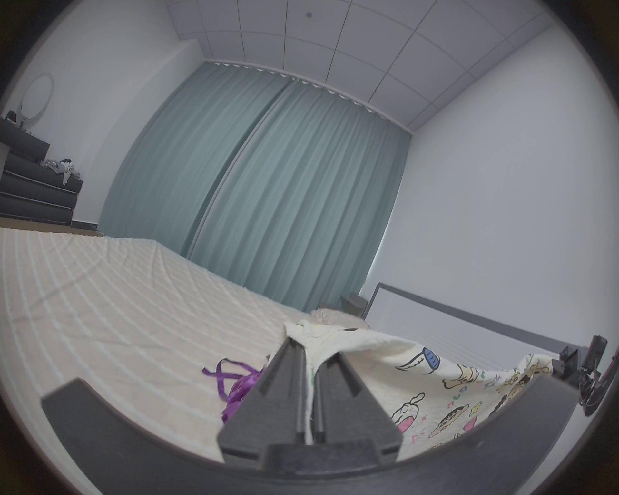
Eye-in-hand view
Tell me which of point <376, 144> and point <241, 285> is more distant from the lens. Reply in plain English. Ranking point <376, 144> and point <241, 285> by depth, the farther comes out as point <376, 144>.
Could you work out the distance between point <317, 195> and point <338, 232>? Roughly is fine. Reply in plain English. Point <317, 195> and point <338, 232> sit about 0.4 m from each other.
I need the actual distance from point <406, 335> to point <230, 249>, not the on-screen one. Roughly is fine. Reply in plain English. The distance separating point <406, 335> and point <230, 249> is roughly 1.6 m.
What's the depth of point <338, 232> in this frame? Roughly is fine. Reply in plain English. The picture puts point <338, 232> at a depth of 1.7 m.
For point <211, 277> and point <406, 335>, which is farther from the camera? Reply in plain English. Between point <406, 335> and point <211, 277>, the one that lies farther from the camera is point <211, 277>.
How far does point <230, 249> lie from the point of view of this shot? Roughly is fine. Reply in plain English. Point <230, 249> lies at roughly 1.5 m from the camera.
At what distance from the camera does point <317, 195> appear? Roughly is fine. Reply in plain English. From the lens, point <317, 195> is about 1.6 m away.
